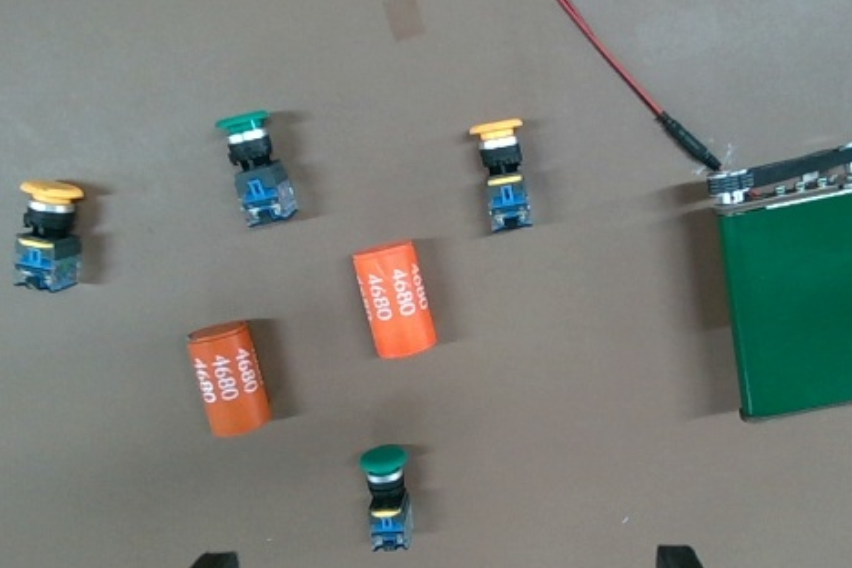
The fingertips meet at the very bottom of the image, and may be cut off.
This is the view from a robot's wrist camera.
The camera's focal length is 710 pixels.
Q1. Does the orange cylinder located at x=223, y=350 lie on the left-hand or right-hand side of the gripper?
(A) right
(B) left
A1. (B)

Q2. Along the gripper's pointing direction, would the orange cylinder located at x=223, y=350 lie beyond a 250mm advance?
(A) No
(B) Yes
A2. (B)

